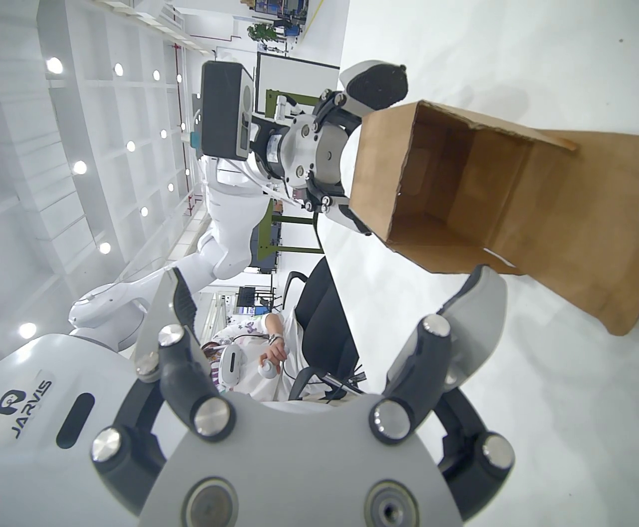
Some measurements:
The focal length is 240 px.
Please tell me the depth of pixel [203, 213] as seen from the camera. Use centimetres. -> Around 659.8 cm.
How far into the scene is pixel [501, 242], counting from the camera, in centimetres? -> Around 15.0 cm.
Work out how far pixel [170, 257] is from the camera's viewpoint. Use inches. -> Around 233.4 in.
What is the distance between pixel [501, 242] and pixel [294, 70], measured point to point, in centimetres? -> Around 158.1 cm.
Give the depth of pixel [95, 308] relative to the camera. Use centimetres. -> Around 43.6 cm.
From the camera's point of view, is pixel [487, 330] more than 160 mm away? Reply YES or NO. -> NO.
